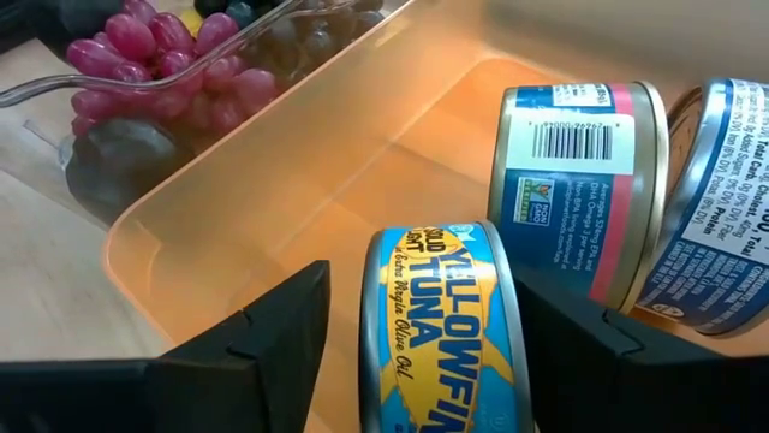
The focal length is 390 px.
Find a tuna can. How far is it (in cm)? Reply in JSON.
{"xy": [705, 289], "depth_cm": 11.0}
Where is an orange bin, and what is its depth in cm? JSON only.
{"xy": [358, 158], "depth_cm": 20.9}
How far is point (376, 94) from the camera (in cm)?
19.7
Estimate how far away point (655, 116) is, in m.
0.107
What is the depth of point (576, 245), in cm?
10.4
